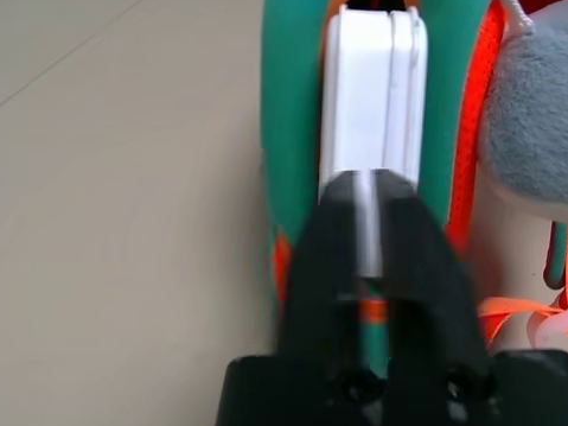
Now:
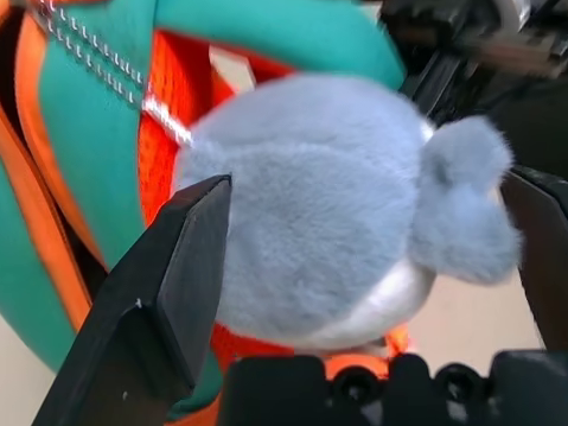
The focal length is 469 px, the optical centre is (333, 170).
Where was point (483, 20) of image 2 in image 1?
out of view
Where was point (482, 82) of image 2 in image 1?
out of view
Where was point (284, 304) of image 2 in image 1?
out of view
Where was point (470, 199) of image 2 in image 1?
out of view
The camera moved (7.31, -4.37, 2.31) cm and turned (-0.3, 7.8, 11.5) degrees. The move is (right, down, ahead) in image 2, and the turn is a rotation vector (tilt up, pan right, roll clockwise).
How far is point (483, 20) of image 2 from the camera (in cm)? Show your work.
Match in image 1: out of view, so can't triangulate
Depth by eye ≈ 20.5 cm
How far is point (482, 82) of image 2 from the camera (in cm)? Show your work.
Match in image 1: out of view, so can't triangulate
Depth by eye ≈ 22.8 cm
